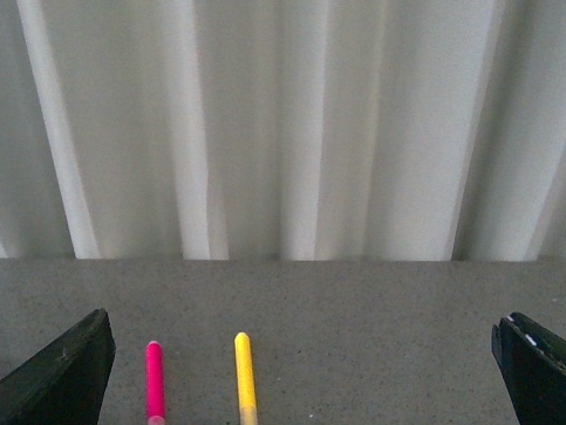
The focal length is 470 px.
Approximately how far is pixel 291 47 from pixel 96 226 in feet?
1.141

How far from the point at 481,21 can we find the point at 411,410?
1.332 ft

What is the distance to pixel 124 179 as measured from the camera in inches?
24.75

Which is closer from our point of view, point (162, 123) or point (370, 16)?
point (370, 16)

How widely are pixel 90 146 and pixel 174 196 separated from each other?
134 mm

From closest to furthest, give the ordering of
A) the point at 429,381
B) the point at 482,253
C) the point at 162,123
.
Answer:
1. the point at 429,381
2. the point at 162,123
3. the point at 482,253

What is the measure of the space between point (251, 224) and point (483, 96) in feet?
1.118

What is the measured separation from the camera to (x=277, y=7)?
53.8cm

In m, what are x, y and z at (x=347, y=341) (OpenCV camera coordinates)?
(0.070, 0.142, 0.513)

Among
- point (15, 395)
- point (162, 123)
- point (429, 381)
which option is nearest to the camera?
point (15, 395)

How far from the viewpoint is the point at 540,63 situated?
552 millimetres

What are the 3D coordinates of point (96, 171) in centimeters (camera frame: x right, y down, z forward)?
(-24.1, -5.3, 59.3)

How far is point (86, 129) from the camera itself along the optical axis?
559 millimetres

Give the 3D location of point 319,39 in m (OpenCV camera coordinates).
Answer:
(0.040, -0.192, 0.523)

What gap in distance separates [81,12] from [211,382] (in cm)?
42.1

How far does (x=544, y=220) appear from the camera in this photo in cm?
63.2

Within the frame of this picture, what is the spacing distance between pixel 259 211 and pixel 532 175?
1.179 feet

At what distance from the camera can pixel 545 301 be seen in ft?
1.923

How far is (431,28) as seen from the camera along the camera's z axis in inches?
21.14

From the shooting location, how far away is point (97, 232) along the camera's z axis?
63.1 centimetres

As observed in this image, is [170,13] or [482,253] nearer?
[170,13]

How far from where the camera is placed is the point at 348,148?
611 millimetres

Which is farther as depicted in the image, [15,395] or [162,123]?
[162,123]
